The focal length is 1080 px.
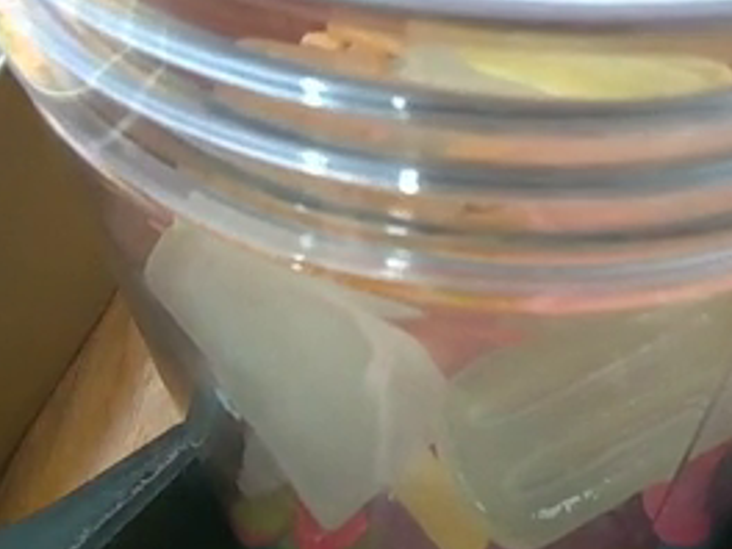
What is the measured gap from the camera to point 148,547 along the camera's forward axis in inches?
4.35

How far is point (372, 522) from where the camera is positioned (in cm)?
8.9

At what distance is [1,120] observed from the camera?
0.13 metres

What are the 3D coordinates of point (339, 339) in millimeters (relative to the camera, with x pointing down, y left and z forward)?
(4, 1, 68)

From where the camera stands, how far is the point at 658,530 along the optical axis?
9.7cm

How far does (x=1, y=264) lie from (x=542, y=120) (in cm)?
10.6

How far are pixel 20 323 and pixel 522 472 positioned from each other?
94 mm

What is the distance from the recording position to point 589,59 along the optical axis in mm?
49

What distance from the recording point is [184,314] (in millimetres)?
77

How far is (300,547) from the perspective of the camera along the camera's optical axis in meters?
0.10

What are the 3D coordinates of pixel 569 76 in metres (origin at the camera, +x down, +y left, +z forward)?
(-0.009, -0.010, 0.050)

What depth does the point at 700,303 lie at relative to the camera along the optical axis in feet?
0.21

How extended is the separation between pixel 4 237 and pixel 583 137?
10.5 cm

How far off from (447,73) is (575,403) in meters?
0.03

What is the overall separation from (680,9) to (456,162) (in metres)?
0.01

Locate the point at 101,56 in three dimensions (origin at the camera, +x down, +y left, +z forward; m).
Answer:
(-0.011, 0.013, 0.059)

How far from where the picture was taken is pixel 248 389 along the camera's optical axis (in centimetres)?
8.0
